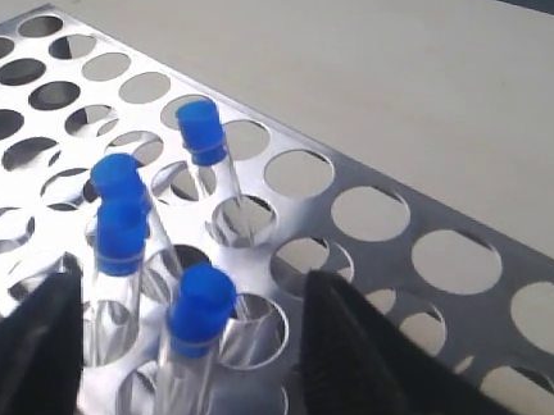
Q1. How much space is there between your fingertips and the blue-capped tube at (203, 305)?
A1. 0.003m.

